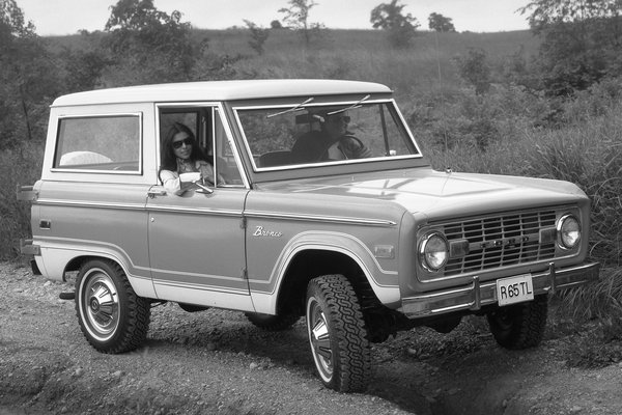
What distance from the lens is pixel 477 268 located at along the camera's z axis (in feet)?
17.5

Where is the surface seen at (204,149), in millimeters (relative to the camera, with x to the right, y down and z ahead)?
(-736, -398, 6746)

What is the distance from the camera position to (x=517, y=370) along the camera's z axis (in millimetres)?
6164

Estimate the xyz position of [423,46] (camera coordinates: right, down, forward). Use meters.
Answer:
(5.09, -7.30, 44.09)

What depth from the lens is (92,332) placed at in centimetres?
704

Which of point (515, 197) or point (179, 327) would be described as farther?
point (179, 327)

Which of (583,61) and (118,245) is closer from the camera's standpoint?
(118,245)

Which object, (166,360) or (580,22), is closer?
(166,360)

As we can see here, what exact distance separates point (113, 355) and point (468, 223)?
9.61 feet

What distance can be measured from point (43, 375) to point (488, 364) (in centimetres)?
297

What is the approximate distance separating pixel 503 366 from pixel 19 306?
4.77m

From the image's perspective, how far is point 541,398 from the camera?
18.5 feet

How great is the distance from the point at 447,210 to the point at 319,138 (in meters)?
1.70

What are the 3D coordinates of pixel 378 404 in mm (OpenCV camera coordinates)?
(368, 1063, 5273)

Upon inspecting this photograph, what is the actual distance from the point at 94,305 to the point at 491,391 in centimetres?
290

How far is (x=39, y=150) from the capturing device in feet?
47.4

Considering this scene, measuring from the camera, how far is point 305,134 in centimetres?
649

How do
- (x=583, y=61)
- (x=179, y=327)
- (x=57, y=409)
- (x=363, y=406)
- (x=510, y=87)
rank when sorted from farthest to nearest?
(x=583, y=61), (x=510, y=87), (x=179, y=327), (x=57, y=409), (x=363, y=406)

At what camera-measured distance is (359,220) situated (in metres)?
5.14

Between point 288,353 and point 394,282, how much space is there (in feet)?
7.34

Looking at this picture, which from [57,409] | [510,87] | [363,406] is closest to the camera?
[363,406]

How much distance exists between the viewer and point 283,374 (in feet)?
20.2

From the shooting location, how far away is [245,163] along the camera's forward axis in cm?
607
